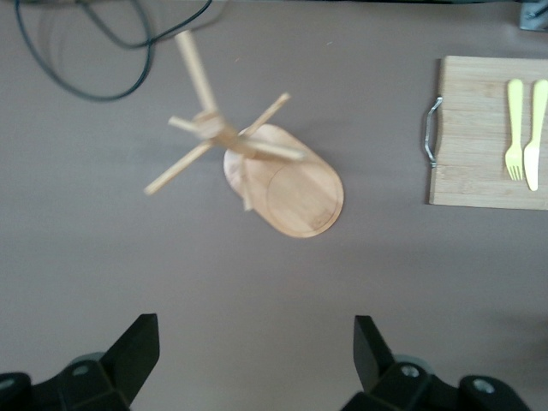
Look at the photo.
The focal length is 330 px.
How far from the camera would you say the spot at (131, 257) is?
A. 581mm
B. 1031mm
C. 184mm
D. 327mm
A

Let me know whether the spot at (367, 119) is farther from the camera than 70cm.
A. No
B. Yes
A

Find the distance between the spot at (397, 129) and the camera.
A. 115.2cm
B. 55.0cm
B

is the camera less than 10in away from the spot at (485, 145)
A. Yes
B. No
B

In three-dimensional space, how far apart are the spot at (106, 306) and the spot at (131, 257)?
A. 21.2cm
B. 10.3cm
B

